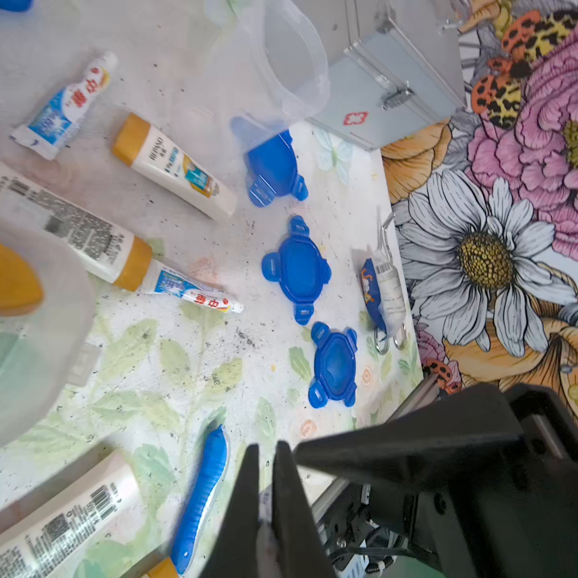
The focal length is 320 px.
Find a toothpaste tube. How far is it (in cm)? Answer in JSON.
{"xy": [54, 125], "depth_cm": 23.6}
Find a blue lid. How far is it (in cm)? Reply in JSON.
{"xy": [298, 268], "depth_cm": 40.7}
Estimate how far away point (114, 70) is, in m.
0.28
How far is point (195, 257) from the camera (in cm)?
31.4
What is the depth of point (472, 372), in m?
0.63
